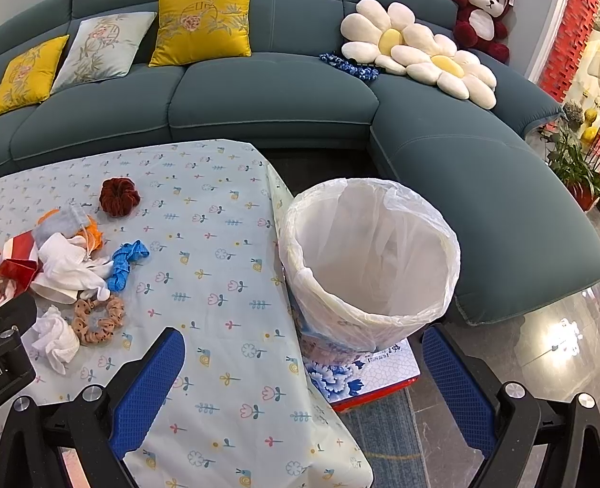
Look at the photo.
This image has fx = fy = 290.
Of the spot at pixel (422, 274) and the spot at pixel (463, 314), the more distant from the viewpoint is the spot at pixel (463, 314).
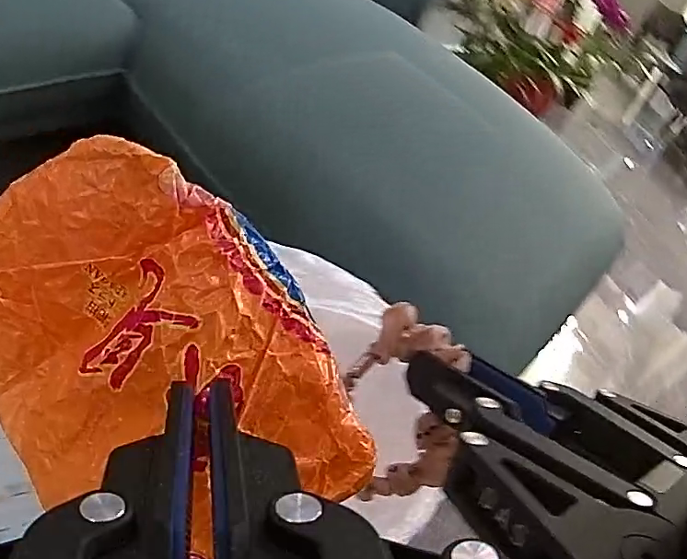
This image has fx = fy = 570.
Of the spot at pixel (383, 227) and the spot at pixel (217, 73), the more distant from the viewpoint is the spot at pixel (217, 73).
